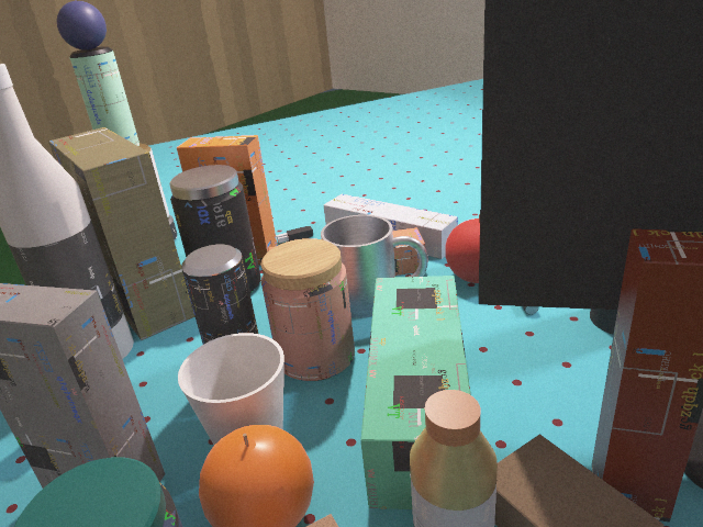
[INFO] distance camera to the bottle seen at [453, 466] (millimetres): 303
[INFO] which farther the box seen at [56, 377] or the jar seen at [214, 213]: jar
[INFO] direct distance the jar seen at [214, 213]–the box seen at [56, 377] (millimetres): 289
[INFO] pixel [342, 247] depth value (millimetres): 573
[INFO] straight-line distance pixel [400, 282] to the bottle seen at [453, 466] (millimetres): 251
